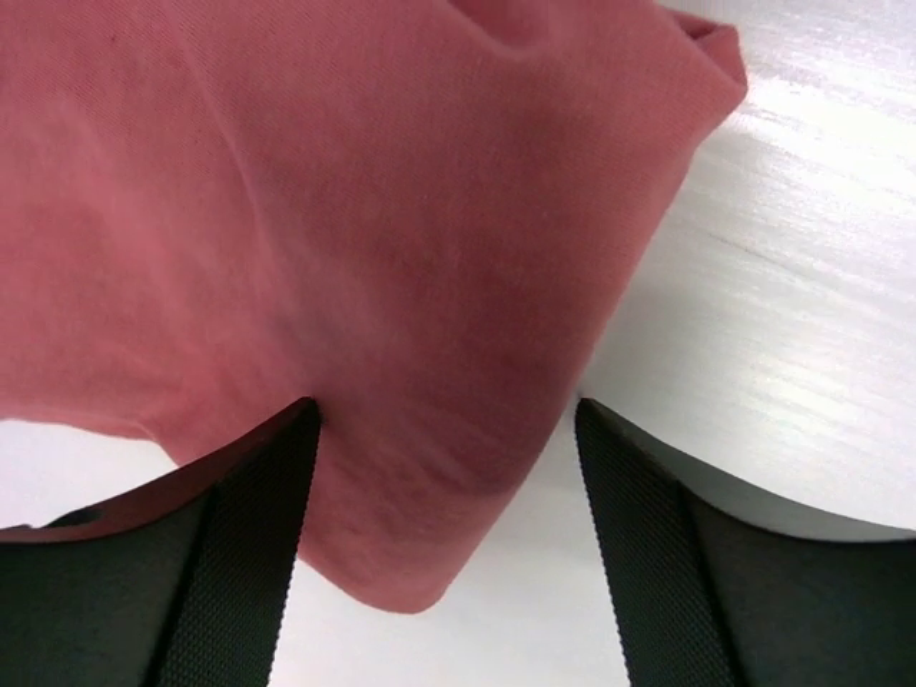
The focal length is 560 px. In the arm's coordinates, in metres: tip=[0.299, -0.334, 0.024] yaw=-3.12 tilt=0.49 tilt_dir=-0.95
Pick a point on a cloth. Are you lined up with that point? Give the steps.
Cloth: pixel (387, 211)
Where the gripper would land: (446, 415)
Offset right in the image ≈ -0.006 m
Offset up in the image ≈ 0.058 m
Image right, in the arm's axes = (cos(yaw), sin(yaw)) = (cos(-3.12), sin(-3.12)) = (-1.000, -0.022)
Image up, in the arm's axes = (-sin(yaw), cos(yaw)) = (0.022, -1.000)
Move = offset right × image right + offset up × image up = -0.006 × (-1.000, -0.022) + 0.058 × (0.022, -1.000) = (0.007, -0.058) m
Target = tip + move = (0.299, -0.334) + (0.007, -0.058) = (0.306, -0.392) m
Distance to move = √(0.007² + (-0.058)²) = 0.058 m
Lined up (within 0.02 m)? 0.058 ≥ 0.02, so no
